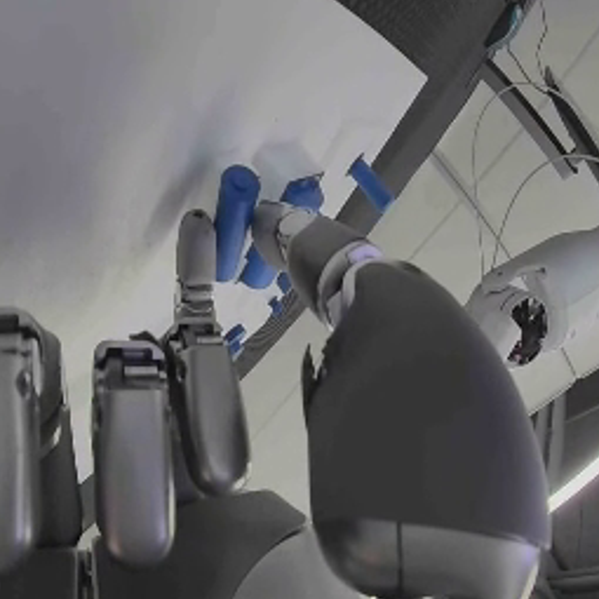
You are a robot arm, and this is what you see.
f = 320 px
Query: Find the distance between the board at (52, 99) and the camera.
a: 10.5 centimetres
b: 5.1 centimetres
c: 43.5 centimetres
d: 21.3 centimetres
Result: b
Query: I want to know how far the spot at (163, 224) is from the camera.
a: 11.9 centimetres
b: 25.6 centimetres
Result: a
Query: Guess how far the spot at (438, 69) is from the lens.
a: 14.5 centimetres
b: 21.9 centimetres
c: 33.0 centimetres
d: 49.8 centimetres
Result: c
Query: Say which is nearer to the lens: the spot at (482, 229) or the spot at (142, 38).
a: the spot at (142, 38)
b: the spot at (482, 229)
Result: a
